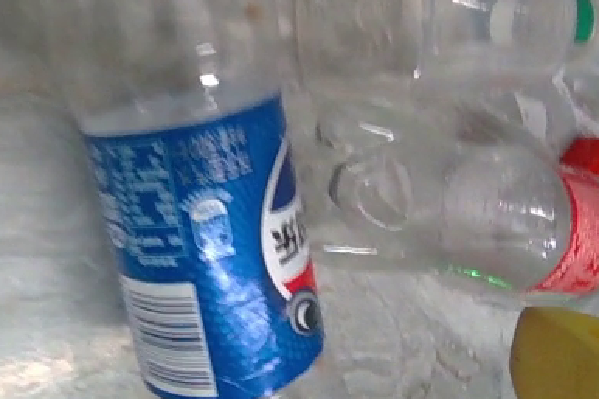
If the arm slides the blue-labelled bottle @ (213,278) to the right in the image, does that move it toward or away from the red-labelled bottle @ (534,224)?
toward

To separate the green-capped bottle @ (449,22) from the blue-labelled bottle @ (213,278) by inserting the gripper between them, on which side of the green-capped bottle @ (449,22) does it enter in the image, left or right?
left

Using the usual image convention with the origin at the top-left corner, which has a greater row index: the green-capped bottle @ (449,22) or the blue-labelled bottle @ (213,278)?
the blue-labelled bottle

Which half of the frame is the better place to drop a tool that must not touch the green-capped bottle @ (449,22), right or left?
left

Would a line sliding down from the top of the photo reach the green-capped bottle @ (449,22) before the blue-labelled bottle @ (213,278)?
yes

